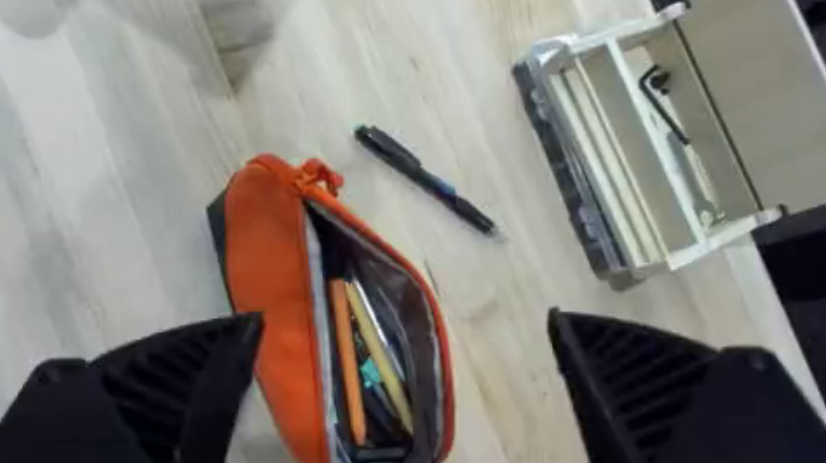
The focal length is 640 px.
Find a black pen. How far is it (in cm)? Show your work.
Position in the image: (379, 143)
Edge pixels: (358, 127), (496, 230)
Size in pixels = sqrt((496 - 358)^2 + (230 - 127)^2) = 172 px
Real size ≈ 13.2 cm
Depth = focal length * real size / size in pixels = 640 * 13.2 / 172 = 49.1 cm
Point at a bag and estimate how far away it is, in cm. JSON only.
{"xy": [354, 352], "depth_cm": 42.2}
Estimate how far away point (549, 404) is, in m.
0.494
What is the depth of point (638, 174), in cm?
49.0
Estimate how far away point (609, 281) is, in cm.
53.1
